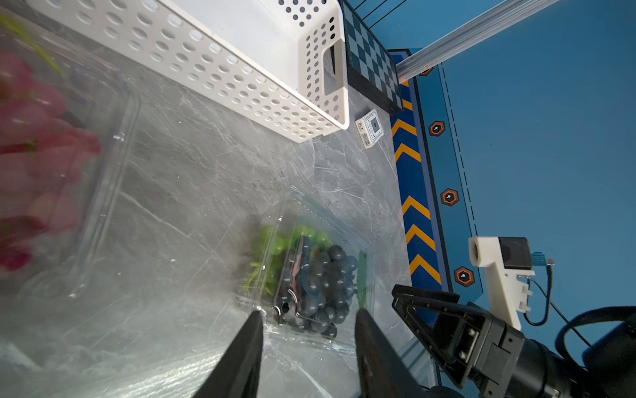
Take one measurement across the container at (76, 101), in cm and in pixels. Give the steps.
Physical size ≈ 17.2 cm
Edge pixels: (69, 43), (69, 298)
Apparent size = 298 - 43 = 255 px
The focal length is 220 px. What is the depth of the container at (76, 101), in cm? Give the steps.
Depth = focal length × physical size / apparent size = 220 × 17.2 / 255 = 14.8 cm
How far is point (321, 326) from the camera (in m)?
0.238
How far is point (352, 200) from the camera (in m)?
0.425
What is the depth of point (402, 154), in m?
0.707
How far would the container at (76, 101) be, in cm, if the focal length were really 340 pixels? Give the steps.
Depth = focal length × physical size / apparent size = 340 × 17.2 / 255 = 22.9 cm
